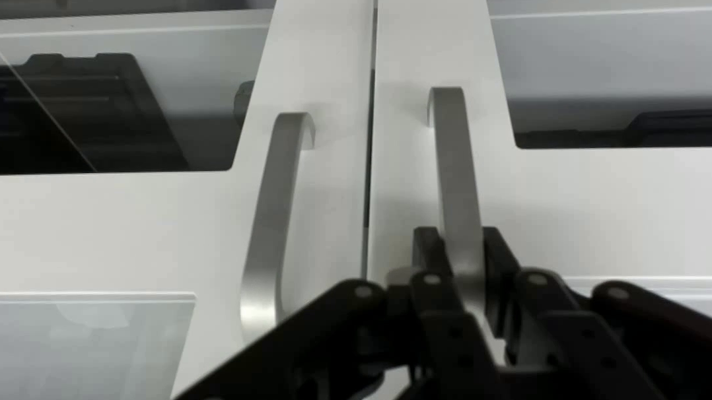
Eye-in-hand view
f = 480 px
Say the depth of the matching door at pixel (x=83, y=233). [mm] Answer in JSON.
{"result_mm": 221}
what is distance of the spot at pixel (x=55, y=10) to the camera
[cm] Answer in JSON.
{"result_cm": 53.0}
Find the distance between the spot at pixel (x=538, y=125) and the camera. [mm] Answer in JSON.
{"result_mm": 465}
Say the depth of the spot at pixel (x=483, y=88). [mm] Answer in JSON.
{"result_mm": 241}
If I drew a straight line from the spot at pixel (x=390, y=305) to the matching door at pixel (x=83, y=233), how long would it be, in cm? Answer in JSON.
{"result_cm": 16.4}
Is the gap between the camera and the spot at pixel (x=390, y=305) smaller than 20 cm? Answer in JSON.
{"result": true}
